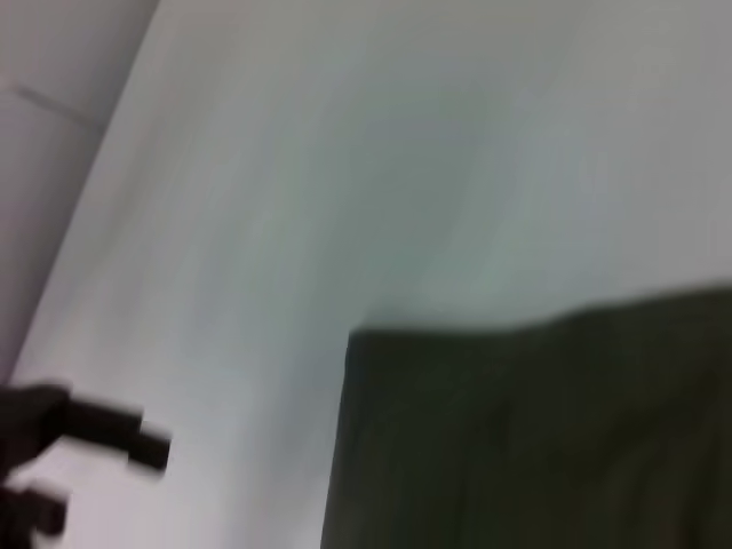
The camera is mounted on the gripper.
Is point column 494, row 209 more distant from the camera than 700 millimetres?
no
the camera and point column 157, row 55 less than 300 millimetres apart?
no
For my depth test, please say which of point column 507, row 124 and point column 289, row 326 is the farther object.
point column 289, row 326
